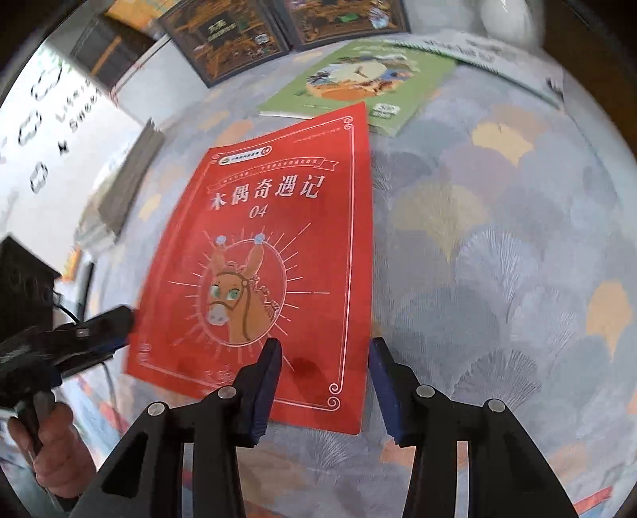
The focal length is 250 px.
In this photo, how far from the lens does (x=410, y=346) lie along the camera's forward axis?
0.113 metres

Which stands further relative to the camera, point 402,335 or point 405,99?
point 405,99

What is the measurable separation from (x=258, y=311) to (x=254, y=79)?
0.378m

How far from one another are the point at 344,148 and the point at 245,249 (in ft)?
0.302

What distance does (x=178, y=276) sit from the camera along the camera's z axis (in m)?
0.147

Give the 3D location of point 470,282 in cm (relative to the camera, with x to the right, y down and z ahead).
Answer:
(7.6, 0.0, 10.9)

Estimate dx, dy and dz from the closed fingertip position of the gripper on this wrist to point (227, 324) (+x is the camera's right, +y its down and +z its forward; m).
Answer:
(-0.054, -0.013, 0.001)

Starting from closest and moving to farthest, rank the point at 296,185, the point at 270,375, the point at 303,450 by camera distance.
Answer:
the point at 270,375
the point at 303,450
the point at 296,185

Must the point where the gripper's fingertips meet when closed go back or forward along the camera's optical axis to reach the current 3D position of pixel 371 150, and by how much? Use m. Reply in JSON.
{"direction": "forward", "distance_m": 0.024}

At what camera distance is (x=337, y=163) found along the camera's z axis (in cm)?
14.3

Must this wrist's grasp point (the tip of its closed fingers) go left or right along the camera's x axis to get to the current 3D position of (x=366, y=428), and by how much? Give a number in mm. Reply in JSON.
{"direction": "right", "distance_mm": 21}

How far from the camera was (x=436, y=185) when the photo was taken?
0.130 metres

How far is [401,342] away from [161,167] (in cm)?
37.4

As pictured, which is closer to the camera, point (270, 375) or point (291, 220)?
point (270, 375)

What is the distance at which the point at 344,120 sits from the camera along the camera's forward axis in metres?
0.154

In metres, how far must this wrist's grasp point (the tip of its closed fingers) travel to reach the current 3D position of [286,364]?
0.022

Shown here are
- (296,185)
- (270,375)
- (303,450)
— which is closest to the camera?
(270,375)

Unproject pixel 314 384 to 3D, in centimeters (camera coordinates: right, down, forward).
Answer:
(-0.3, 4.9, 11.2)

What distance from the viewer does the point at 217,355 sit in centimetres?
12.4

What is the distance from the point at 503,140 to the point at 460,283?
12.2cm

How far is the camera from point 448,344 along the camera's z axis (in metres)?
0.106

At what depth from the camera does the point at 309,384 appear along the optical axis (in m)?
0.112

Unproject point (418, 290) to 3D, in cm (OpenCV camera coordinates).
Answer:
(4.9, 0.4, 11.9)

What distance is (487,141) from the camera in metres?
0.124

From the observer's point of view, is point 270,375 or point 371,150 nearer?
point 270,375

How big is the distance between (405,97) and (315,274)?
0.171m

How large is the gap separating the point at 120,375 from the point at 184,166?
0.841 feet
